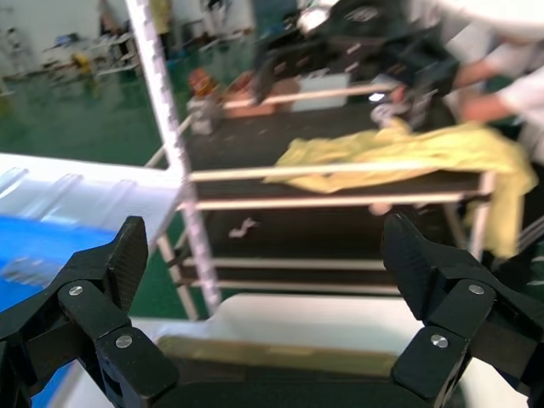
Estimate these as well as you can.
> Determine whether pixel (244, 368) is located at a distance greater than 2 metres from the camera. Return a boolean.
False
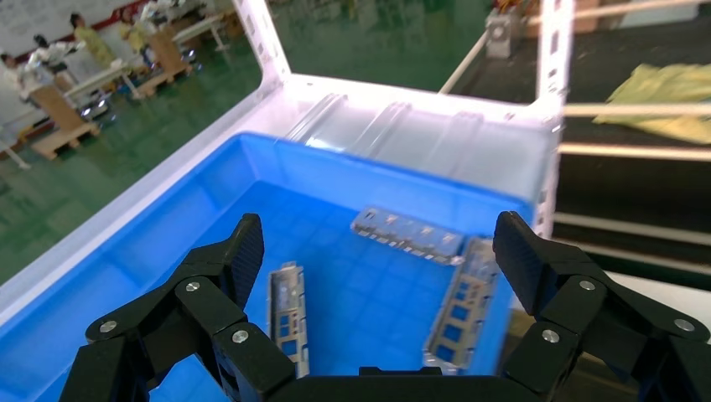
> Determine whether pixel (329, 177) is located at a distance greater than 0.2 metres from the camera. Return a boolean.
True
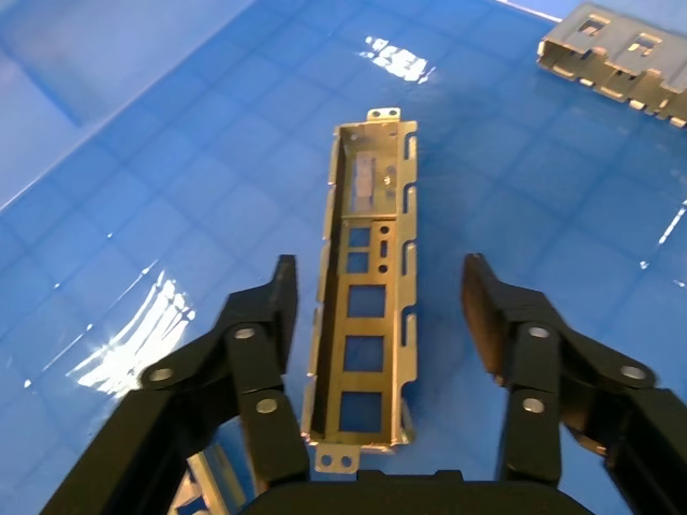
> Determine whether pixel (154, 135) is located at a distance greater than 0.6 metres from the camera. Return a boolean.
False
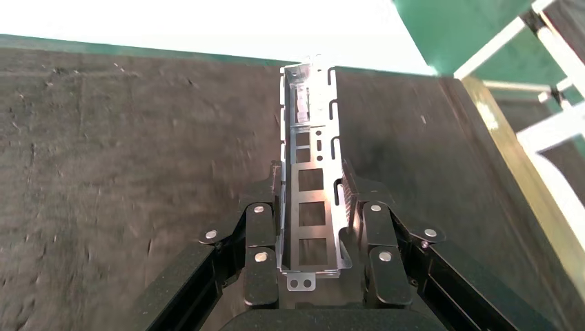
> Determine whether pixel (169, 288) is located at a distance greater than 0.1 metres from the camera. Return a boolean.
False
